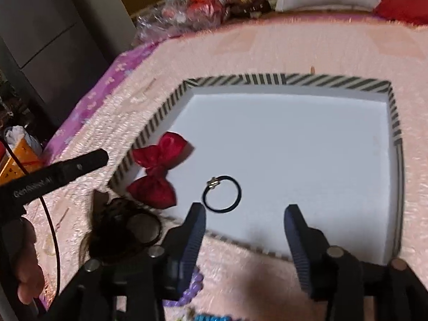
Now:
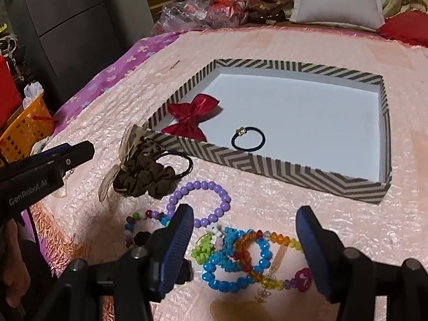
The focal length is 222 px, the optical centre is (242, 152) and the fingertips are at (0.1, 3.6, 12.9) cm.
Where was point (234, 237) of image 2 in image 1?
out of view
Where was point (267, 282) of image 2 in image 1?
out of view
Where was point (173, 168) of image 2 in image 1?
[142, 236]
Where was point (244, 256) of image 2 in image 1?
out of view
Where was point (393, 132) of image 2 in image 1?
[408, 163]
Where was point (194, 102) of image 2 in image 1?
[159, 145]
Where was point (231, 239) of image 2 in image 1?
out of view
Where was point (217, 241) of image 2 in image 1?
out of view
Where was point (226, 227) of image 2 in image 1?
[198, 314]
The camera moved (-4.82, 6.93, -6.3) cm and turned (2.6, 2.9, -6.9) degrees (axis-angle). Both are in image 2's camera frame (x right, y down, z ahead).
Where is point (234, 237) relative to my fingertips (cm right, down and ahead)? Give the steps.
In image 1: out of view, so can't triangulate
Estimated depth ≈ 19.5 cm
Right of the camera ≈ -0.7 cm
Down from the camera ≈ 7.9 cm
From the fingertips = (right, down, depth) − fingertips = (-0.7, 7.9, 19.5) − (0.1, 3.6, 12.9) = (-0.8, 4.3, 6.6) cm
Between the fingers? no
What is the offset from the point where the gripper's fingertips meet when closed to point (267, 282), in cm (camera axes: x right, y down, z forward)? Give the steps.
In image 1: out of view, so can't triangulate
Estimated depth ≈ 16.8 cm
Right of the camera ≈ 2.2 cm
Down from the camera ≈ 11.3 cm
From the fingertips = (right, down, depth) − fingertips = (2.2, 11.3, 16.8) − (0.1, 3.6, 12.9) = (2.1, 7.7, 3.9) cm
Between the fingers? no
